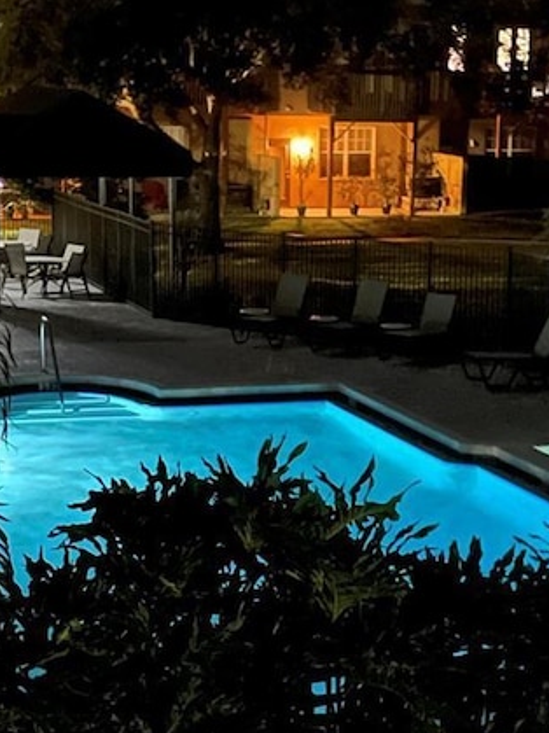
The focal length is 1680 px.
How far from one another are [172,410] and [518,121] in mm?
29699

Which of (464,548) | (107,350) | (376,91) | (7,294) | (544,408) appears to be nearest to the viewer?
(464,548)

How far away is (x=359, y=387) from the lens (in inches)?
674

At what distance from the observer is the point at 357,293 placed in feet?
64.7

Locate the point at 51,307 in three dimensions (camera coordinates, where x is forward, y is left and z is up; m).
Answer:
(23.52, 3.11, 0.82)

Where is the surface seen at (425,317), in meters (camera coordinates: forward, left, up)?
(18.99, -1.70, 0.55)

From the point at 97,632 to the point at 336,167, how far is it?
39.9m

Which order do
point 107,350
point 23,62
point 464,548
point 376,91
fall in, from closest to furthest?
point 464,548 < point 107,350 < point 23,62 < point 376,91

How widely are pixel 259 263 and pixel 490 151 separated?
19146 millimetres

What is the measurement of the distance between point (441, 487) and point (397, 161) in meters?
30.4

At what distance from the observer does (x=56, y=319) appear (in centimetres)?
2214

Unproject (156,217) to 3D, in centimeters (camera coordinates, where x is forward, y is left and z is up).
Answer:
(3794, 264, 331)

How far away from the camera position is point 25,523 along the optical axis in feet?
44.8

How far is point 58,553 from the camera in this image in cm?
1279

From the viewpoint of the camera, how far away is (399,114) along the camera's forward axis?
141 feet

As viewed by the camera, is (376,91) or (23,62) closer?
(23,62)

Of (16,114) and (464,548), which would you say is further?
(16,114)

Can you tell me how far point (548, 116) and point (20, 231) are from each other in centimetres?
1773

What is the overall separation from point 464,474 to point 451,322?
5.13m

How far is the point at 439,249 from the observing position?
31.4m

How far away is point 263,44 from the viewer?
30.3 meters

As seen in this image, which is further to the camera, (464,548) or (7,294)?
(7,294)

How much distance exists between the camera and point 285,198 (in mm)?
42935
